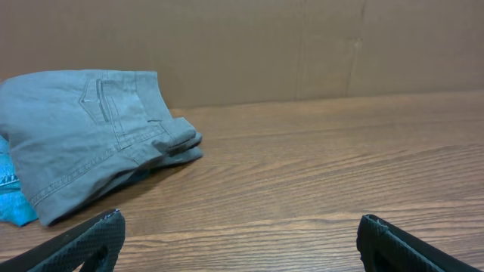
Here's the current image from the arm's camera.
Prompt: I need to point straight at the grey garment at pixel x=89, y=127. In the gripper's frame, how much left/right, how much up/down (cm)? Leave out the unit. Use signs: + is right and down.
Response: (-20, 6)

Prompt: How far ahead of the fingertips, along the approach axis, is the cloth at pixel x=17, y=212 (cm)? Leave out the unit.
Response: 16

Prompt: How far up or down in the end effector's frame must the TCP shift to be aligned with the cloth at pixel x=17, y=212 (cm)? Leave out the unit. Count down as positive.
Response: 15

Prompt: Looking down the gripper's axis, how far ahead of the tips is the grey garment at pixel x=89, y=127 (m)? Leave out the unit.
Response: 0.22

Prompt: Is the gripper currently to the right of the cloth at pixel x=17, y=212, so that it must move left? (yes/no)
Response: Yes.

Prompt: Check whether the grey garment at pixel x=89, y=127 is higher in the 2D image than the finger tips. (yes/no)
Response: Yes.

